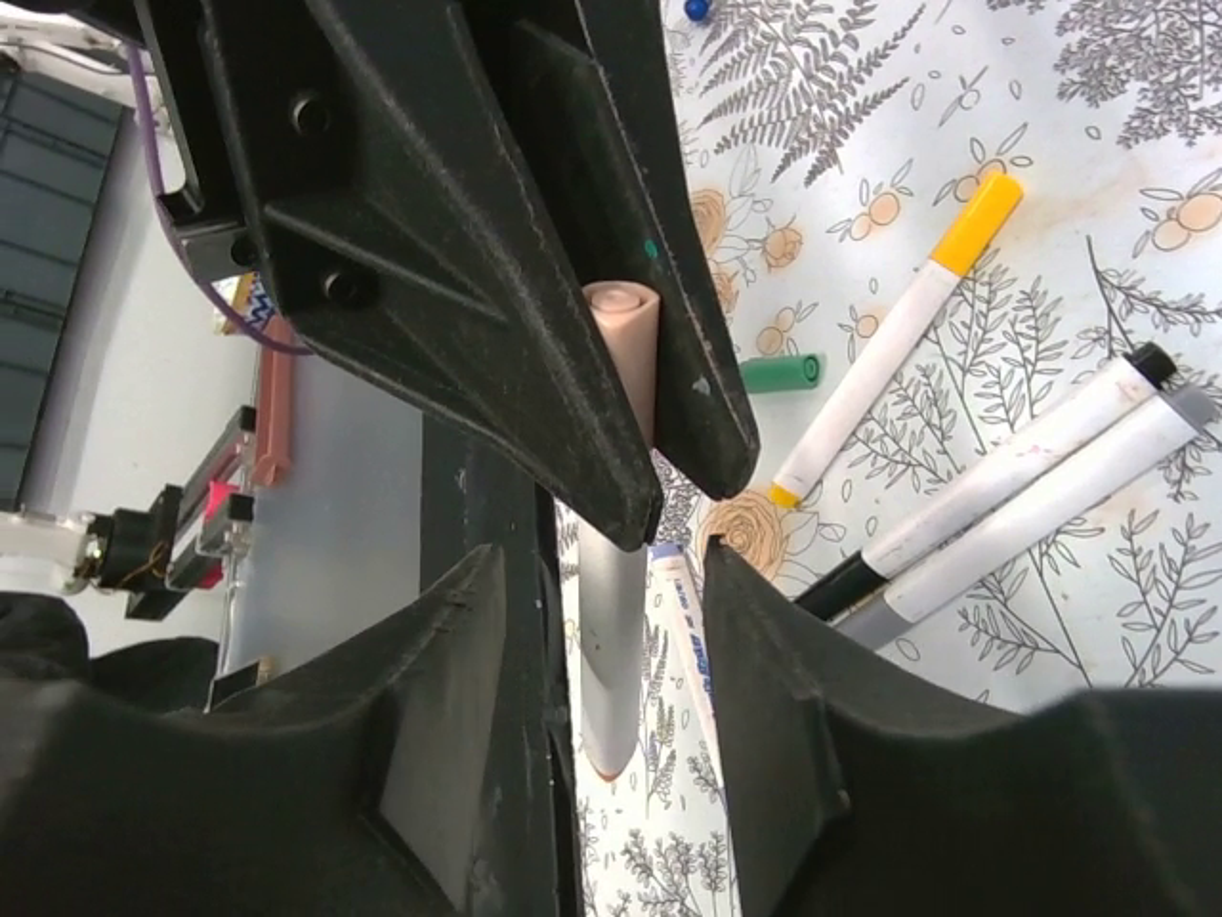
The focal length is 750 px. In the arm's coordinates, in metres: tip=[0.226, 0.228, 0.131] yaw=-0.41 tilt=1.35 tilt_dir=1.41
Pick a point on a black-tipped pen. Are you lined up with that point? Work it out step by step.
Black-tipped pen: at (1032, 449)
Going straight down, the gripper lands at: (887, 624)
Error right in the picture ≈ 0.050 m
Error up in the picture ≈ 0.039 m
Picture right, in the arm's axes = (cos(yaw), sin(yaw)) = (cos(-0.41), sin(-0.41)) = (0.917, -0.399)
Picture up, in the arm's axes = (-sin(yaw), cos(yaw)) = (0.399, 0.917)
Move = error right * picture right + error up * picture up = 0.050 * (0.917, -0.399) + 0.039 * (0.399, 0.917) = (0.061, 0.016) m
Target = tip + move = (0.226, 0.228) + (0.061, 0.016) = (0.287, 0.244) m
Distance to move = sqrt(0.061^2 + 0.016^2) = 0.063 m
Lined up (within 0.02 m)? 0.063 >= 0.02, so no
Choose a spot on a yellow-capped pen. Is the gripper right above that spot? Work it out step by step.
Yellow-capped pen: at (898, 335)
Going straight down, the gripper lands at: (887, 624)
Error right in the picture ≈ 0.017 m
Error up in the picture ≈ 0.089 m
Picture right, in the arm's axes = (cos(yaw), sin(yaw)) = (cos(-0.41), sin(-0.41)) = (0.917, -0.399)
Picture up, in the arm's axes = (-sin(yaw), cos(yaw)) = (0.399, 0.917)
Move = error right * picture right + error up * picture up = 0.017 * (0.917, -0.399) + 0.089 * (0.399, 0.917) = (0.051, 0.075) m
Target = tip + move = (0.226, 0.228) + (0.051, 0.075) = (0.277, 0.303) m
Distance to move = sqrt(0.051^2 + 0.075^2) = 0.091 m
Lined up (within 0.02 m)? 0.091 >= 0.02, so no
